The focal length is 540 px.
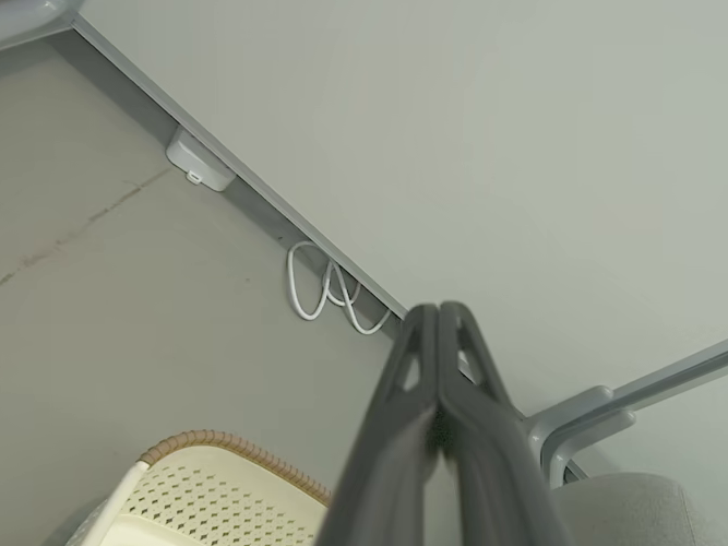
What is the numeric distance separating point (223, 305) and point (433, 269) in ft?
0.969

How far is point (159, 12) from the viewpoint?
67.5cm

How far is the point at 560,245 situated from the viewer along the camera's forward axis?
719 millimetres

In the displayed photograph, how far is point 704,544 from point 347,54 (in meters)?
0.701

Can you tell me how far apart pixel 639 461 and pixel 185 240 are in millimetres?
875

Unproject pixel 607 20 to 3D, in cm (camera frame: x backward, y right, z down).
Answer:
(-55.1, 26.6, -27.9)

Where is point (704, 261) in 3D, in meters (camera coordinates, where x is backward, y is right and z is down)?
(-0.678, 0.475, -0.017)

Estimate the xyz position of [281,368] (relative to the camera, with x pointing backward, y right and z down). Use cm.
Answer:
(-72.3, -10.5, 12.6)

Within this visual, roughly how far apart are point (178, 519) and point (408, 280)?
1.463 feet

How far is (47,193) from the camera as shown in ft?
2.085

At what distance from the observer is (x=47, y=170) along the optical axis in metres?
0.651

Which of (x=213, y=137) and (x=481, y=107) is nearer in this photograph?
(x=481, y=107)

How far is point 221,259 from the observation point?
757mm

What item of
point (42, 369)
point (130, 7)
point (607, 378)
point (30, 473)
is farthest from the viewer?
point (607, 378)

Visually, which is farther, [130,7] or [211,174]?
[211,174]

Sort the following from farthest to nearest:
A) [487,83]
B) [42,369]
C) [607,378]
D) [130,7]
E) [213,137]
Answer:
[607,378] > [213,137] > [130,7] > [487,83] > [42,369]

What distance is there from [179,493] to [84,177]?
400mm

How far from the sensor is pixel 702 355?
0.767 metres

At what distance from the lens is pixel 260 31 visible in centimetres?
65.6

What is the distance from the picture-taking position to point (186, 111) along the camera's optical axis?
0.743 meters

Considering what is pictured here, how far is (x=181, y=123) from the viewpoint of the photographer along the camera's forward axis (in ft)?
2.679

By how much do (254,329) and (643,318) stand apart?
0.564 m
